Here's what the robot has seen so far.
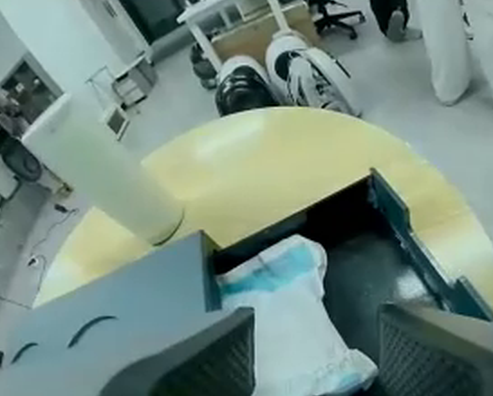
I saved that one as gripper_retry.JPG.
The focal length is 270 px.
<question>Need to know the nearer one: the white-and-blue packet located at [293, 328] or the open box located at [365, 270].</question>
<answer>white-and-blue packet</answer>
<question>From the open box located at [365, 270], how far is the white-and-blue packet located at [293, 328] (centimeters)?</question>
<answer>6.9</answer>
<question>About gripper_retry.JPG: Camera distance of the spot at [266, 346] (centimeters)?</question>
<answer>14.2</answer>
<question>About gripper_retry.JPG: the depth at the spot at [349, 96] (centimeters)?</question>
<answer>118.2</answer>
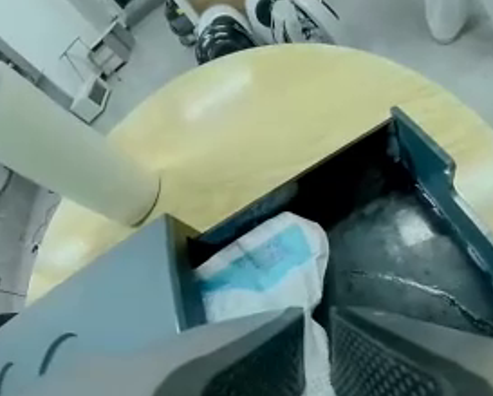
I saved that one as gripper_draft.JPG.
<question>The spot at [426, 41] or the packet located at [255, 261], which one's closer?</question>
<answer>packet located at [255, 261]</answer>
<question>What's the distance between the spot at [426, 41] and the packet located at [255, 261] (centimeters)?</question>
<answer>144.8</answer>
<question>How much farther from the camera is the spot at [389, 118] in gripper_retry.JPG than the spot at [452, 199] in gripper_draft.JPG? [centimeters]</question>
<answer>113.0</answer>
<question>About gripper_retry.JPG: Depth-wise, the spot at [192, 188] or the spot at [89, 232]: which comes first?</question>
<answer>spot at [192, 188]</answer>
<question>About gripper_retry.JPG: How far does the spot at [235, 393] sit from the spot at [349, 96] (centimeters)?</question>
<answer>132.0</answer>
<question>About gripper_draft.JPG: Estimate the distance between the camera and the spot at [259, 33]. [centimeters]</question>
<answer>134.9</answer>
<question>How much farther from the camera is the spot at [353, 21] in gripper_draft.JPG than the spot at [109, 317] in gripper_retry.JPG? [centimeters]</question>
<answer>115.1</answer>
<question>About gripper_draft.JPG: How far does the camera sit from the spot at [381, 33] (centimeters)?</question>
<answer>116.8</answer>
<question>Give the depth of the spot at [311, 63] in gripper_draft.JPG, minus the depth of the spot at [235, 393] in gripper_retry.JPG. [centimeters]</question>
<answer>14.2</answer>
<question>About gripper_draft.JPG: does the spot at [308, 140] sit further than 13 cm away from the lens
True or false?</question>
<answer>true</answer>
